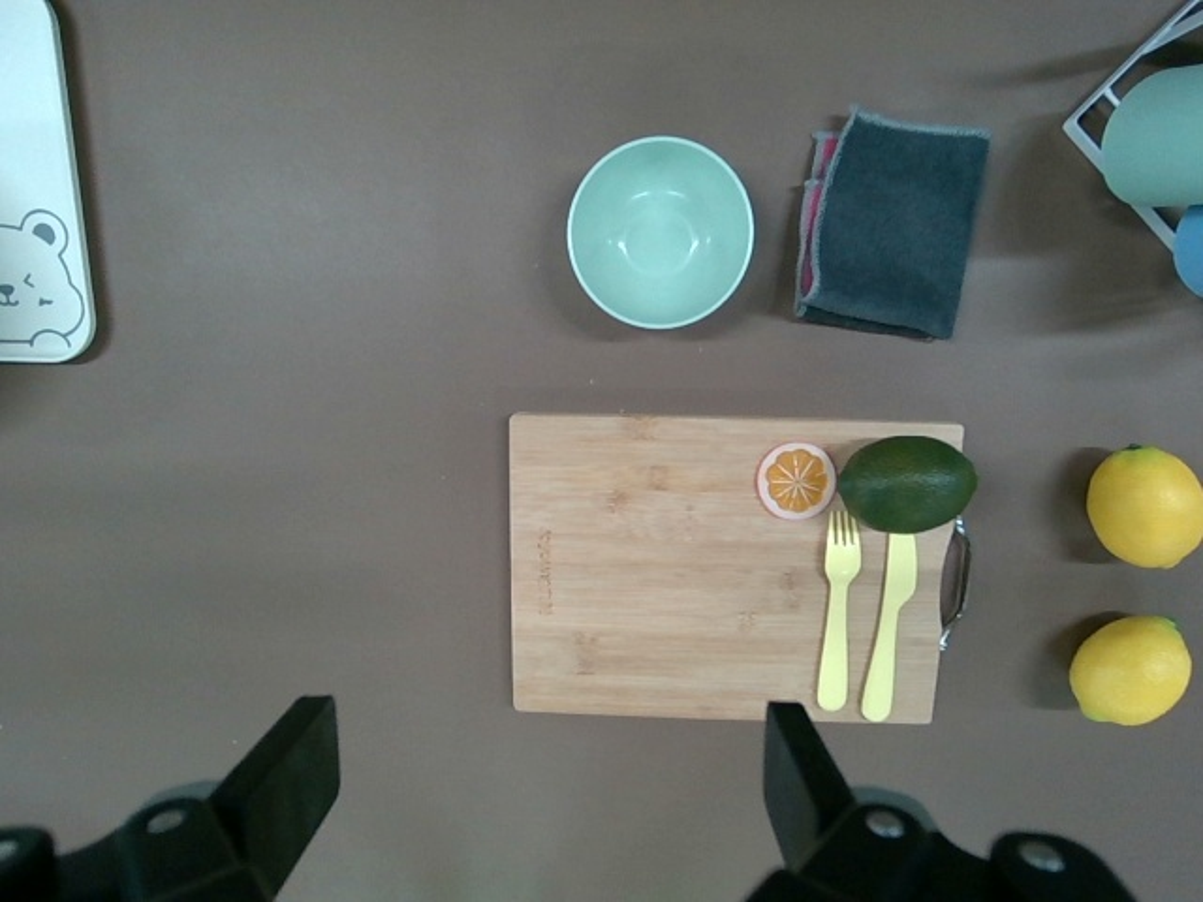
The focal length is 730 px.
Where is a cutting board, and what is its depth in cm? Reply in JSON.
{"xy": [656, 564], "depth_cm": 55.6}
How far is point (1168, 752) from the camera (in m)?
0.573
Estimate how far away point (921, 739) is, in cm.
58.2
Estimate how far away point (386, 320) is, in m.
0.545
